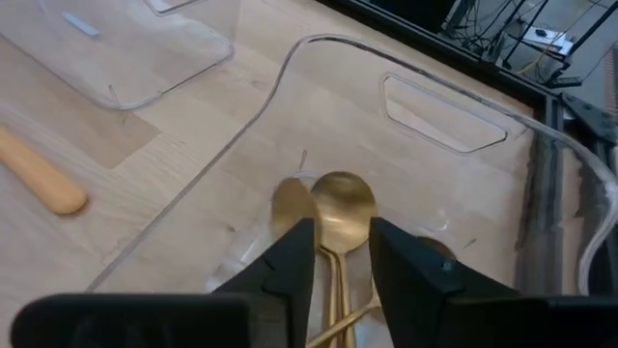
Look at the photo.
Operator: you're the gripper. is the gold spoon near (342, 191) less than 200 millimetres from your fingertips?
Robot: yes
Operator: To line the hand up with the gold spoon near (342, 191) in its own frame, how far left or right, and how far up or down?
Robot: 8 millimetres to the right, 27 millimetres down
